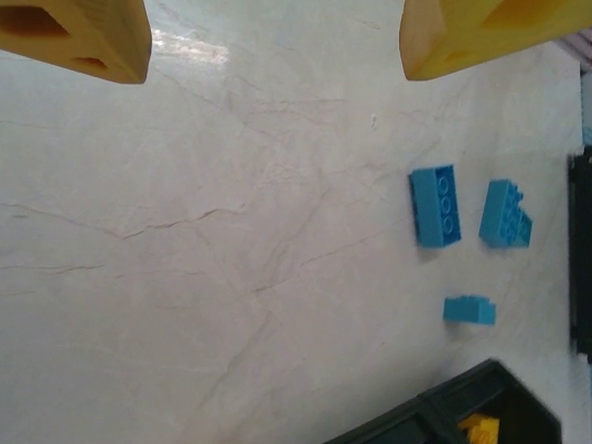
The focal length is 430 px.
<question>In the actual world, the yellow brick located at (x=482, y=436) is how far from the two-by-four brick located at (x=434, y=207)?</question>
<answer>about 7.3 inches</answer>
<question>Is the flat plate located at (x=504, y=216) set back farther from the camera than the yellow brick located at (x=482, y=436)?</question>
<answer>yep</answer>
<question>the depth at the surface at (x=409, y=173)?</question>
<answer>about 13.9 inches</answer>
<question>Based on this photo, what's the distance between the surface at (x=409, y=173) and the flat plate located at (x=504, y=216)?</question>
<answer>about 5.4 inches</answer>
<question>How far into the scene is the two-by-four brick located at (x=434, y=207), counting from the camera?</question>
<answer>about 13.3 inches</answer>
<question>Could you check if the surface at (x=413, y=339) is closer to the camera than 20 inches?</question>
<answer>yep</answer>
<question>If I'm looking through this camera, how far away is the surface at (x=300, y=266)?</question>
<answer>about 10.6 inches</answer>
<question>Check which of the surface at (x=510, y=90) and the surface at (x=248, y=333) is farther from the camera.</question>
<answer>the surface at (x=510, y=90)</answer>
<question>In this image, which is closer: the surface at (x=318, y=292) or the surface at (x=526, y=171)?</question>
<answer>the surface at (x=318, y=292)</answer>
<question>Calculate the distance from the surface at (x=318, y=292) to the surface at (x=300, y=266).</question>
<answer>about 0.9 inches</answer>
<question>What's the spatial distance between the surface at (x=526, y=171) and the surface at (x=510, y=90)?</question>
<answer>about 3.8 inches</answer>
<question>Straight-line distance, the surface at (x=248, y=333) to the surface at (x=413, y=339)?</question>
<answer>about 6.6 inches</answer>
